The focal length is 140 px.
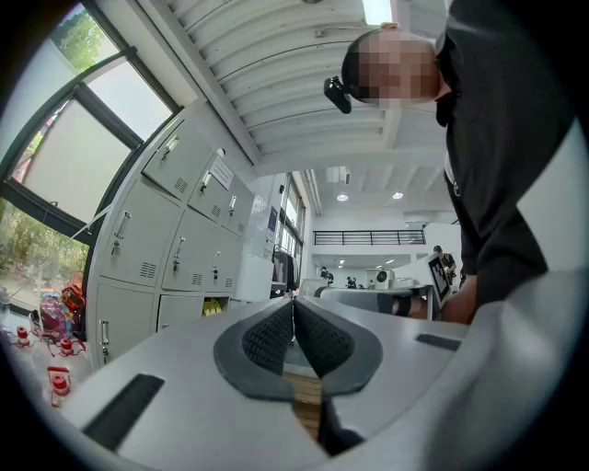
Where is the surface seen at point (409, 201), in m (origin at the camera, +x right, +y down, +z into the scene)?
(5.506, -1.471, 5.461)

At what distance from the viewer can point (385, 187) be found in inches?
201.09

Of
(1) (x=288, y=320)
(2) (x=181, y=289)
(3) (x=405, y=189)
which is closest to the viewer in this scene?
(1) (x=288, y=320)

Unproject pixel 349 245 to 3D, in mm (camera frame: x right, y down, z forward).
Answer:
(2557, 585, 6163)

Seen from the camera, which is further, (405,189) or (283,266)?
(405,189)

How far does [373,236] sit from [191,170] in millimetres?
7102

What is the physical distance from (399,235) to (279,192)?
21.119ft

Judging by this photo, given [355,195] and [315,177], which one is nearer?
[315,177]

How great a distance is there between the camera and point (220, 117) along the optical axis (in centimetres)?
127.3

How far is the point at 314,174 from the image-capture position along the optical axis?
5.095 meters

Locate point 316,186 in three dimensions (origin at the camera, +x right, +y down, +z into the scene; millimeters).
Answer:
(909, -1911, 5518)

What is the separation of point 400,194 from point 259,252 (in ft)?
21.803

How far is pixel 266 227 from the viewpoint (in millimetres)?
1718

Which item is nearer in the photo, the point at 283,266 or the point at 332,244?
the point at 283,266

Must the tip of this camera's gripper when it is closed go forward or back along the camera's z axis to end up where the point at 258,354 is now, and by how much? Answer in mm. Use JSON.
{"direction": "back", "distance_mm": 47}

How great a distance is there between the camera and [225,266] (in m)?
0.934

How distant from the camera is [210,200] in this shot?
31.71 inches

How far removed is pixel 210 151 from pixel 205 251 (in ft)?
2.174

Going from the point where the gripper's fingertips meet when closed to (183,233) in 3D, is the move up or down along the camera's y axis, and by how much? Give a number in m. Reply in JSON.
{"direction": "up", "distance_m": 0.050}

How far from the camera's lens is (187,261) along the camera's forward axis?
2.118ft

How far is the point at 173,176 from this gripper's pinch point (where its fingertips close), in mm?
830

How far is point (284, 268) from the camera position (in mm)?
2699

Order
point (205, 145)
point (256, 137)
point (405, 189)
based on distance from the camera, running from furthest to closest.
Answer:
1. point (405, 189)
2. point (256, 137)
3. point (205, 145)

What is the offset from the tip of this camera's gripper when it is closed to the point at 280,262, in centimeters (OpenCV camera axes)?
(-28.7, 55.6, 264.7)

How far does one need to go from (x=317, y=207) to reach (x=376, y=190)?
2783 mm

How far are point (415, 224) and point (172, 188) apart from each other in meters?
8.718

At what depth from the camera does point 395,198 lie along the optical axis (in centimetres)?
548.6
